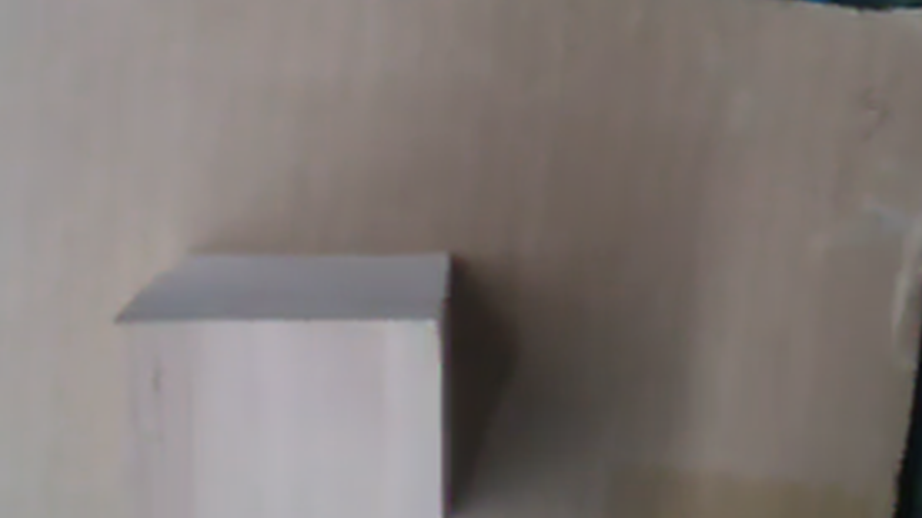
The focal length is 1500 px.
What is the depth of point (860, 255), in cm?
33.0
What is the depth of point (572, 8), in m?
0.322
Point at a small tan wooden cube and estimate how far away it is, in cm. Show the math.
Location: (295, 409)
Opposite edges: (131, 456), (442, 456)
Apparent size = 442 − 131 = 311 px
Real size ≈ 5.6 cm
Distance = focal length × real size ÷ apparent size = 1500 × 5.6 ÷ 311 = 27.0 cm
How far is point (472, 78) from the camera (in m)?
0.323
